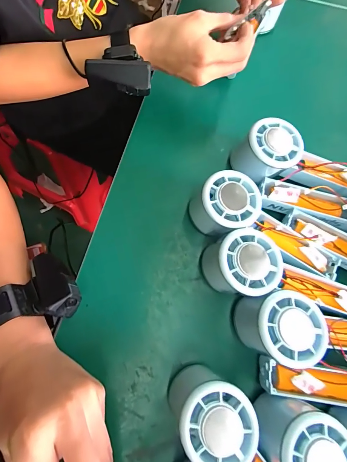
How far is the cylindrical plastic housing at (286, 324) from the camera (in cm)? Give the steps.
Edge pixels: (234, 328), (328, 328)
True span ≈ 8.5 cm
Span in pixels = 328 - 234 = 94 px
Focal length ≈ 290 px
Distance from the camera = focal length * true span / span in pixels = 290 * 8.5 / 94 = 26.2 cm
